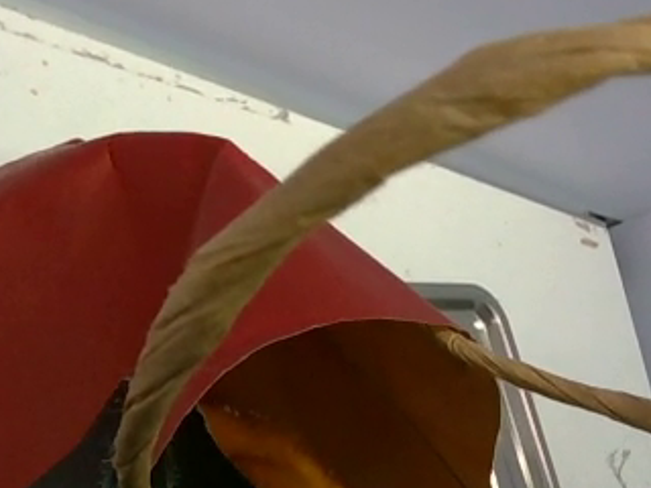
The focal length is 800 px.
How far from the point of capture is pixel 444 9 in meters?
0.58

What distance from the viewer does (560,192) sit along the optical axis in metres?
0.86

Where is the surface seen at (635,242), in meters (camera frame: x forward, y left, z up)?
(0.933, -0.340, 0.000)

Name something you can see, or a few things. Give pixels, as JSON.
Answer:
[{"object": "twine handle", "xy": [401, 139]}]

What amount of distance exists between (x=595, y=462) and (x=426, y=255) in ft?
0.78

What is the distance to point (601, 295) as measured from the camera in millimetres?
835

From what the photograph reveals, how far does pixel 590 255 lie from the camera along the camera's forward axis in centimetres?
85.2

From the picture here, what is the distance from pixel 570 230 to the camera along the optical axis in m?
0.85

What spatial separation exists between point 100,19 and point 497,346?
403 millimetres

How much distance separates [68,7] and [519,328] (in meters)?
0.46

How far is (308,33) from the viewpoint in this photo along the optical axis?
1.929 ft

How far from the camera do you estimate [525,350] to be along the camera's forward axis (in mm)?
709

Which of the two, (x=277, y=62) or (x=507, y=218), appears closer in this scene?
(x=277, y=62)

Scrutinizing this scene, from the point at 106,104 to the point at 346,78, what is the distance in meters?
0.21

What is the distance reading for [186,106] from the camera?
555 millimetres

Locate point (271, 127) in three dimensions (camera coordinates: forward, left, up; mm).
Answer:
(605, 42, 88)
